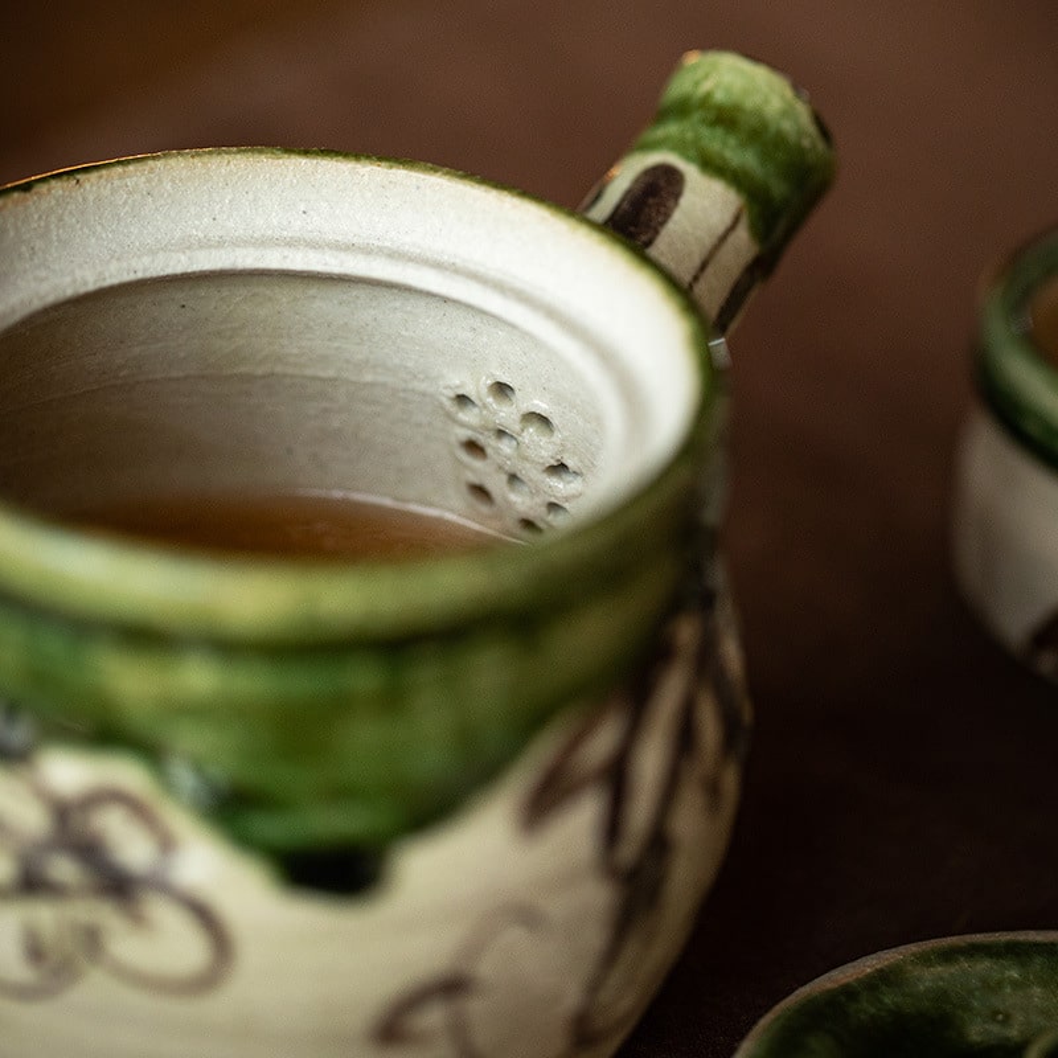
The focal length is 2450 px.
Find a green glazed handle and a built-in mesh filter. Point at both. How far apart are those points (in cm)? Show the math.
Green glazed handle: at (720, 179), depth ≈ 28.3 cm
Built-in mesh filter: at (512, 458), depth ≈ 27.4 cm
Offset across the image ≈ 4.0 cm
Depth offset = 28.3 - 27.4 = 0.9 cm
Straight-line distance = √(offset across the image² + depth offset²) = √(4.0² + 0.9²) = 4.1 cm
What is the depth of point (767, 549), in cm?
35.9
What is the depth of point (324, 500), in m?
0.288
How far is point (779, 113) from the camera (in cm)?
28.8
